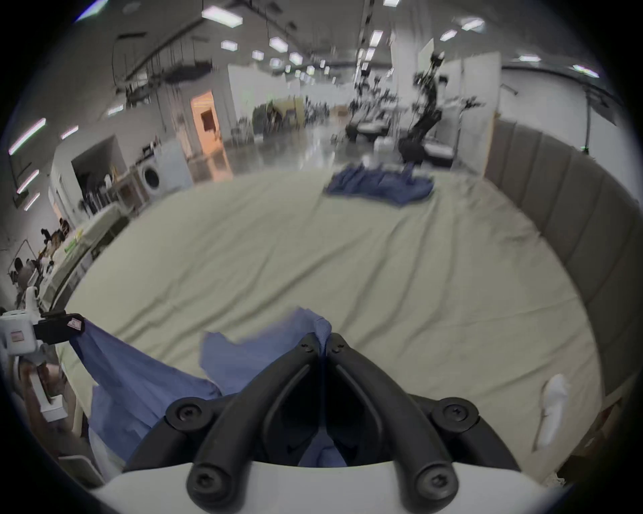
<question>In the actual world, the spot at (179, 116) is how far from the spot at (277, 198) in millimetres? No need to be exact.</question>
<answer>8114</answer>
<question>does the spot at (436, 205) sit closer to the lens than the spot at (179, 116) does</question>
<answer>Yep.</answer>
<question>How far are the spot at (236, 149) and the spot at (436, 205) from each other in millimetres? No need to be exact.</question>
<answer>6023</answer>
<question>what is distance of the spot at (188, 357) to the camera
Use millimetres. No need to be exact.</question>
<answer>235</answer>
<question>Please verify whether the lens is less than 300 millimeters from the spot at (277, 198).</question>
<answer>Nope.</answer>
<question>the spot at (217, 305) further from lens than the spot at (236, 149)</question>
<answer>Nope.</answer>
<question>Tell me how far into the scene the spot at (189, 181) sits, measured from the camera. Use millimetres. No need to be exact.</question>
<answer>2415</answer>
